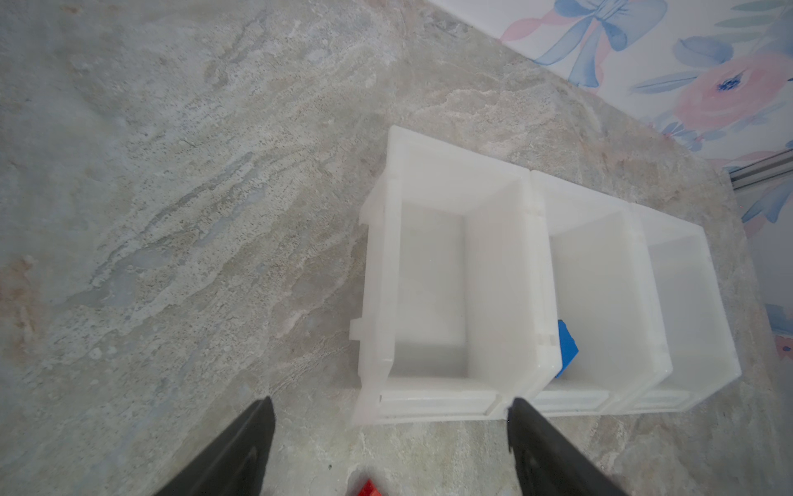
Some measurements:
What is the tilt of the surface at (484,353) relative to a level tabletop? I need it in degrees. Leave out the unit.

90

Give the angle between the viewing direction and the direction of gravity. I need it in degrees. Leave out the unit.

27

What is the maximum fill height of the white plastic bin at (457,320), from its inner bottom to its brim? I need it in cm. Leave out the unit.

7.7

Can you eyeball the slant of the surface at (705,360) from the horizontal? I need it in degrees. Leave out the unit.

87

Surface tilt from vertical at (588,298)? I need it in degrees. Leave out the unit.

2

